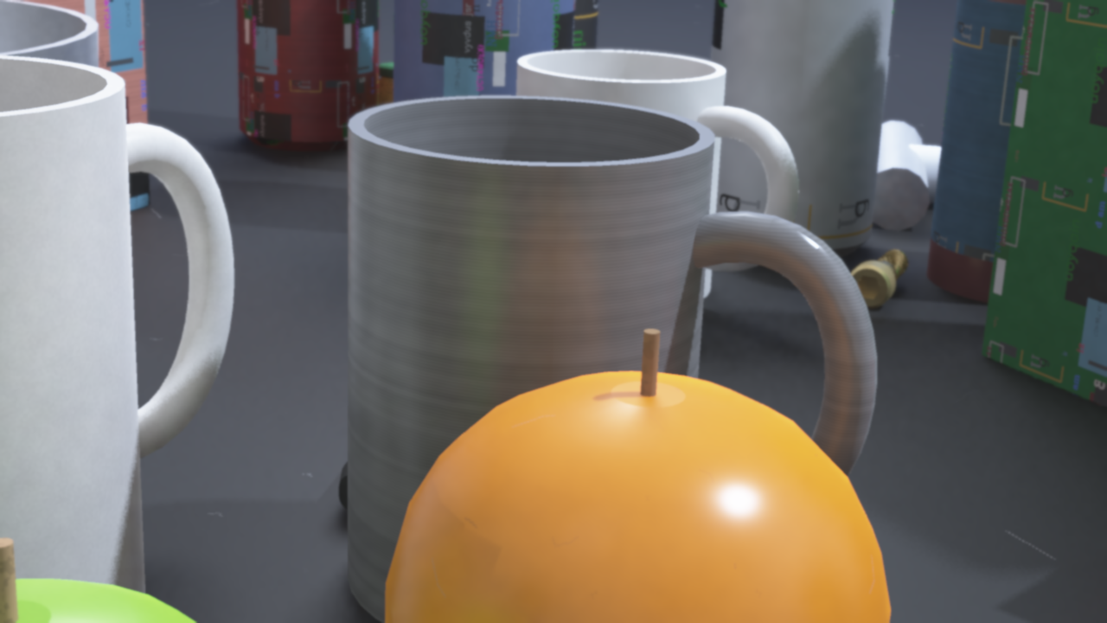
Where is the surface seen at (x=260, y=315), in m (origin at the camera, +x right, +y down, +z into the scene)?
(-0.095, 0.001, 0.516)

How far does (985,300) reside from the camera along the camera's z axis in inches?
22.19

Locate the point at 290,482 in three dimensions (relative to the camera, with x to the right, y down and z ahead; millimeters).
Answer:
(-65, 42, 390)

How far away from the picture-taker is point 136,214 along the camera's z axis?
0.636 metres

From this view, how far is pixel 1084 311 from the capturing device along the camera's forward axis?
466mm

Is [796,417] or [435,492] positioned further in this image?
[796,417]

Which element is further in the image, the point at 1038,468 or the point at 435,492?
the point at 1038,468

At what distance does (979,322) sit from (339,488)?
0.261 metres

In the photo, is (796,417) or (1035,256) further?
(1035,256)

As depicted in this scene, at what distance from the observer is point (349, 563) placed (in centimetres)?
33.8

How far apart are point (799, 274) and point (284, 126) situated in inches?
19.34

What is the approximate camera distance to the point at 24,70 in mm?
321

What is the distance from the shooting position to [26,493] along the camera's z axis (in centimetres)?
28.4

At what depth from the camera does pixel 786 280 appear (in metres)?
0.580

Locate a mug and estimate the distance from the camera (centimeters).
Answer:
(90,318), 28.8 centimeters

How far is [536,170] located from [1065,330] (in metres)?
0.246

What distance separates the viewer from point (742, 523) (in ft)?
0.735

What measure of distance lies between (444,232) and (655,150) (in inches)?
2.69
